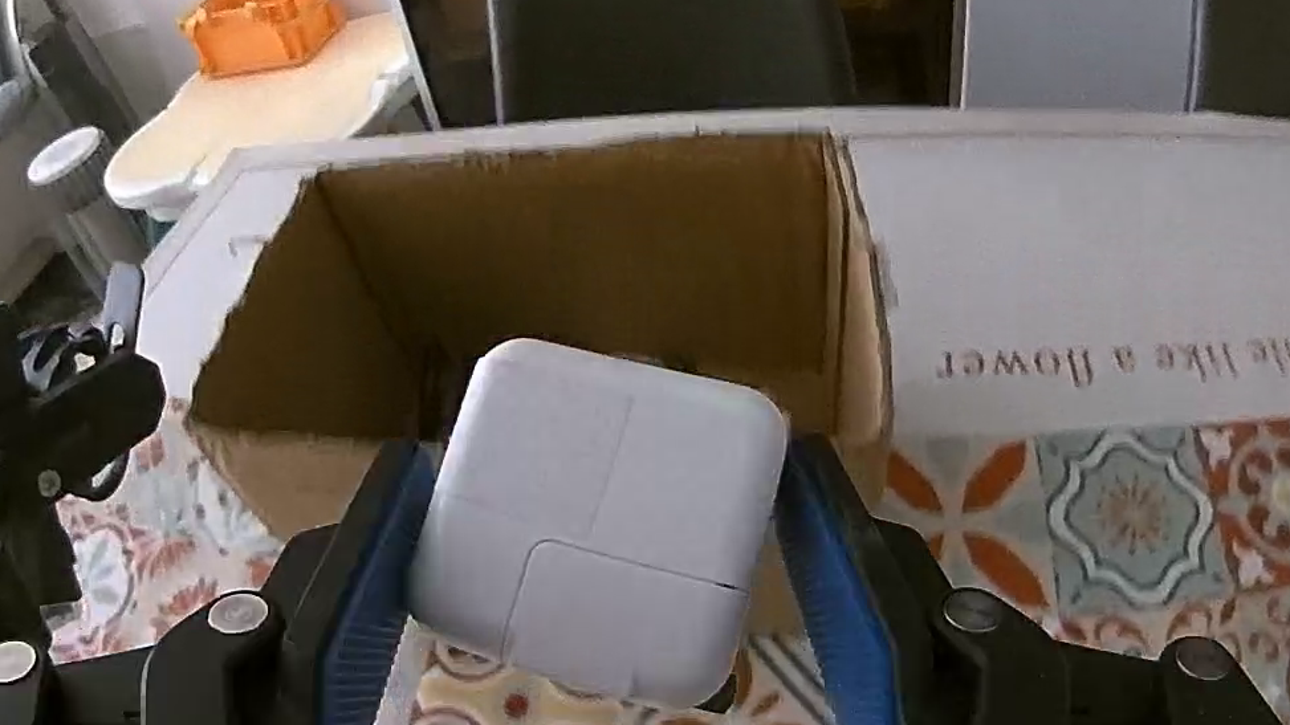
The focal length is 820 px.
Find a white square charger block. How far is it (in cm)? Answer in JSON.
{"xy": [602, 505], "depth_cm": 9.5}
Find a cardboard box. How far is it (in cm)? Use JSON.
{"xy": [698, 253], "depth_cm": 35.8}
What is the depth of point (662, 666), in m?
0.087
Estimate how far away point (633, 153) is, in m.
0.329
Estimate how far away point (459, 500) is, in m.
0.097
